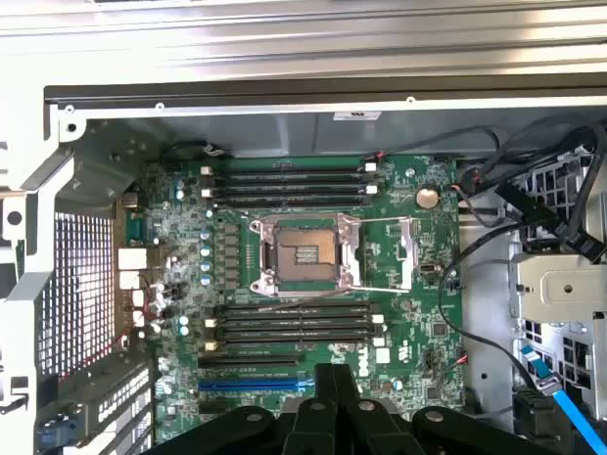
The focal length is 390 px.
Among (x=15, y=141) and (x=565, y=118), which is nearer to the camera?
(x=15, y=141)

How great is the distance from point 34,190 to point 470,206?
32.0cm

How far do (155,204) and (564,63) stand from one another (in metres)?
0.42

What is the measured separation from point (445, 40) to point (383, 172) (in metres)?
0.15

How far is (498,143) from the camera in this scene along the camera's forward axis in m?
0.28

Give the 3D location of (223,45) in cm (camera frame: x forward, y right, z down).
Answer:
(38.4, -8.0, -18.2)

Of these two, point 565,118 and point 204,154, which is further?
point 204,154

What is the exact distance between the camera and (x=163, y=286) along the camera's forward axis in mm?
348

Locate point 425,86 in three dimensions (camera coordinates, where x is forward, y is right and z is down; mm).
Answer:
(210, 67, -77)

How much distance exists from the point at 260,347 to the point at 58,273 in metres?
0.18

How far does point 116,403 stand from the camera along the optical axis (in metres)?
0.28

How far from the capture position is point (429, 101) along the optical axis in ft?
0.69

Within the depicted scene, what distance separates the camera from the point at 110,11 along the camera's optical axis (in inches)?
15.25

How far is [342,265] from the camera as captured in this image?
1.163 ft

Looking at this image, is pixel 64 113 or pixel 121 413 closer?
pixel 64 113

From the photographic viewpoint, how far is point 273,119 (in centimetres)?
25.2

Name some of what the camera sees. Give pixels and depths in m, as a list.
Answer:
- perforated metal grille (84, 286): 0.280 m

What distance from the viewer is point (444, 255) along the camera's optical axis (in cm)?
35.8
